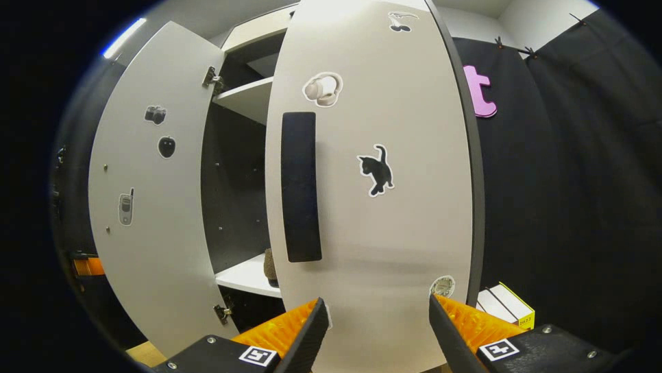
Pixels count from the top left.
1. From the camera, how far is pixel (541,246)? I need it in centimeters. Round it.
53cm
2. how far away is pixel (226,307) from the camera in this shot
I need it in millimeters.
405mm
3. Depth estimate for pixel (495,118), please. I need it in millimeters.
681mm
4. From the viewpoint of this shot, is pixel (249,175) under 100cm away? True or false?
true
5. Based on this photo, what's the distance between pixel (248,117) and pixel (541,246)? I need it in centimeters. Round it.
118cm
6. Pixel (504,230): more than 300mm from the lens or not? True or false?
true
